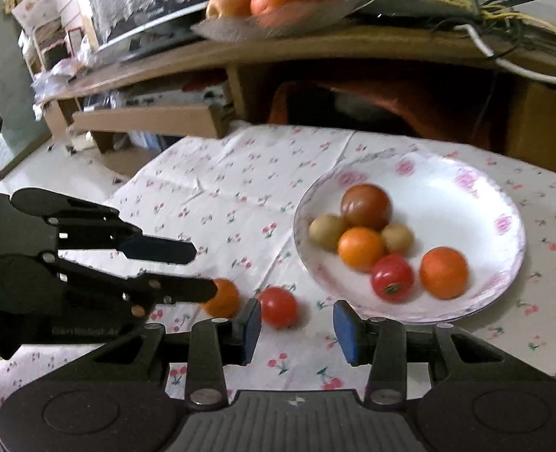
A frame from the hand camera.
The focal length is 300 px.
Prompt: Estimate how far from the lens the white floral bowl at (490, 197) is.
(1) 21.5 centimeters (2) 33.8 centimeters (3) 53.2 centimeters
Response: (1) 21.5 centimeters

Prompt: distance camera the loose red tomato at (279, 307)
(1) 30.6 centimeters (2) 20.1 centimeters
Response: (2) 20.1 centimeters

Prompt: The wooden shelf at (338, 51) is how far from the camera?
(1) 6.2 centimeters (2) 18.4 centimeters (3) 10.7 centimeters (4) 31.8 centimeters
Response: (4) 31.8 centimeters

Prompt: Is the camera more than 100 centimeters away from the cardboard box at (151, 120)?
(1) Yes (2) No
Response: (2) No

